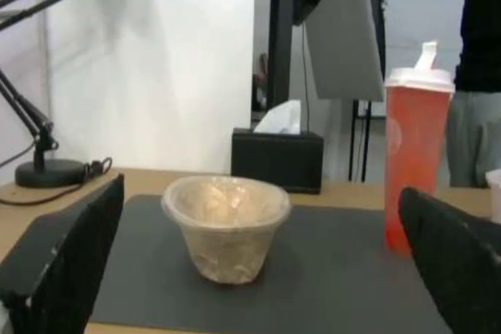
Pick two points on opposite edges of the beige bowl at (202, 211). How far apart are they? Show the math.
Actual size ≈ 13.3 cm
Edges: (165, 192), (269, 246)
Size in pixels = √((269 - 165)² + (246 - 192)²) = 117 px
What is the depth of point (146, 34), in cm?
90.1
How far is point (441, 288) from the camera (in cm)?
10.6
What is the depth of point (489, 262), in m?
0.087
